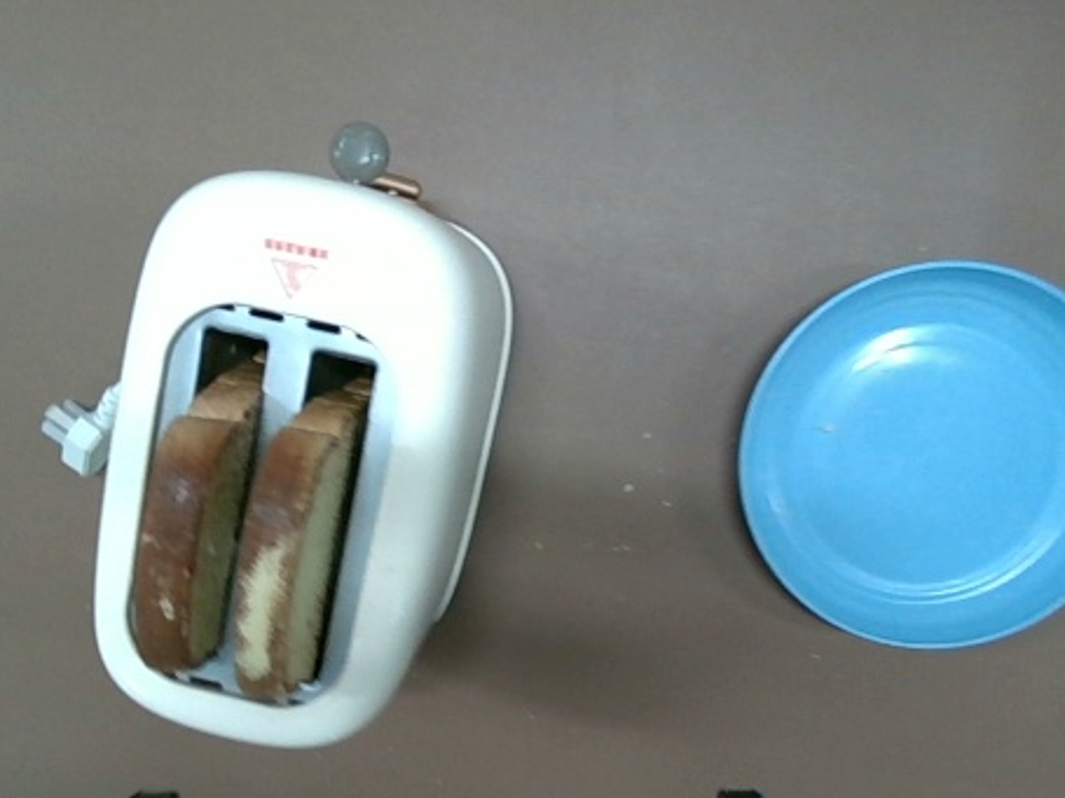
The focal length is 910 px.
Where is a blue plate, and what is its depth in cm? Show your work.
Location: (946, 431)
Edges: (944, 263), (944, 647)
Span in pixels = 647 - 263 = 384 px
Real span ≈ 19.8 cm
Distance = focal length * real span / span in pixels = 910 * 19.8 / 384 = 46.9 cm
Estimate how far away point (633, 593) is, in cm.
50.3
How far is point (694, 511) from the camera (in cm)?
49.3
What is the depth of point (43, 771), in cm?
54.5
